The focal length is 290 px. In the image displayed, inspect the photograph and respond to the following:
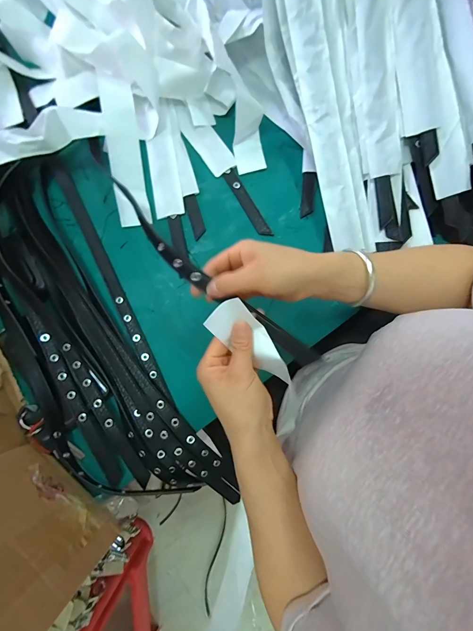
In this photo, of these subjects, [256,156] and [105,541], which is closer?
[105,541]

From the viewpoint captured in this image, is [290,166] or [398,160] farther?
[290,166]

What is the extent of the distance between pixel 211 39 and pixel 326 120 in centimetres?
20.2

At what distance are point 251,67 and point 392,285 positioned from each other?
1.419 ft

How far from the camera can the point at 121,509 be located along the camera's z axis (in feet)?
1.258

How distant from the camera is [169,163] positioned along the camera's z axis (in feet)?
1.517

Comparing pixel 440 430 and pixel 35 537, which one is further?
pixel 35 537

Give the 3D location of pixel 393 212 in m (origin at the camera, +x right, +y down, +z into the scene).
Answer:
(0.221, -0.145, 0.417)

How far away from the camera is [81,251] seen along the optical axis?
1.440ft

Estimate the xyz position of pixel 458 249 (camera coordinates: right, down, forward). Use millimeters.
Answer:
(248, -74, 331)

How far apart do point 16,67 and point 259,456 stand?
2.194 ft

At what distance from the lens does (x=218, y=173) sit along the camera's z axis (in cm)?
46.5

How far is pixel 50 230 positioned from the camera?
44.4cm

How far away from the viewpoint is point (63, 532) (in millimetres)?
309

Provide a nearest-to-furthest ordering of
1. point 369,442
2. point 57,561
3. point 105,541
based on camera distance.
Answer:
point 369,442
point 57,561
point 105,541

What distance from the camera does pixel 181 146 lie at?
18.37 inches

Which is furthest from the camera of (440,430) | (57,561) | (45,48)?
(45,48)

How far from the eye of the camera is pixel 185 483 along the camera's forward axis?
1.356ft

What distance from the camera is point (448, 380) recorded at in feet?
0.700

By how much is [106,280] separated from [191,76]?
0.330 m

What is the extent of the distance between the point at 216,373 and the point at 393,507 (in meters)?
0.175

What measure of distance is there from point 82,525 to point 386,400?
0.353m

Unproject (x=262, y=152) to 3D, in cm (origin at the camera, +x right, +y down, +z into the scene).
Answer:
(4.0, -25.8, 46.7)
